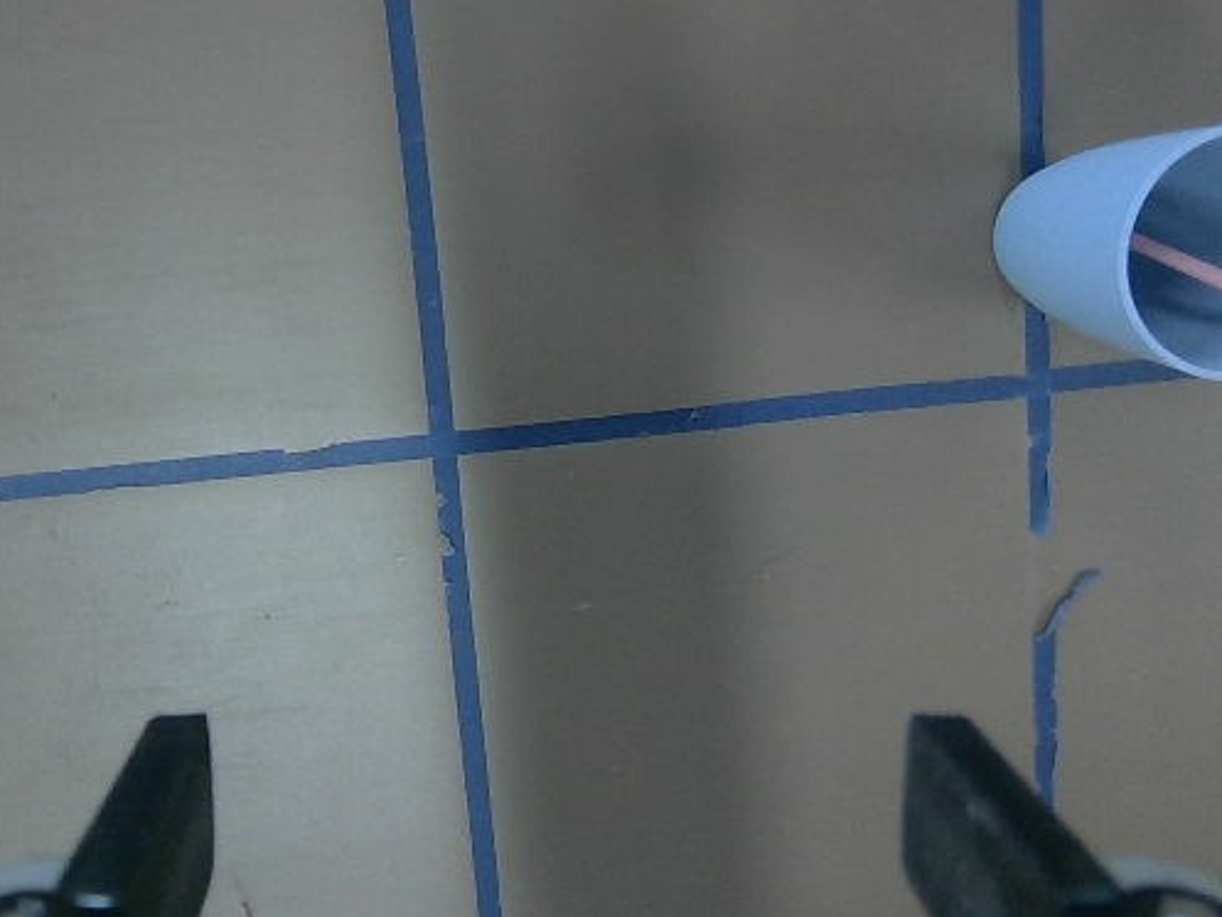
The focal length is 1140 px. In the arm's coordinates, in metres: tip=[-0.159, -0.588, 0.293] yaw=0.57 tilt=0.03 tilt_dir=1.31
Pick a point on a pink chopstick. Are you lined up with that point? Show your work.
Pink chopstick: pixel (1161, 254)
Going straight down, the gripper lands at: (483, 407)
Gap right in the image ≈ 0.254 m
Gap up in the image ≈ 0.056 m
Image right, in the arm's axes = (cos(yaw), sin(yaw)) = (cos(0.57), sin(0.57)) = (0.842, 0.540)
Image up, in the arm's axes = (-sin(yaw), cos(yaw)) = (-0.540, 0.842)
Move = gap right * image right + gap up * image up = 0.254 * (0.842, 0.540) + 0.056 * (-0.540, 0.842) = (0.184, 0.184) m
New position = tip + move = (-0.159, -0.588) + (0.184, 0.184) = (0.025, -0.404) m
Length of the move = sqrt(0.184^2 + 0.184^2) = 0.260 m
Lined up (within 0.02 m)? 0.260 >= 0.02, so no
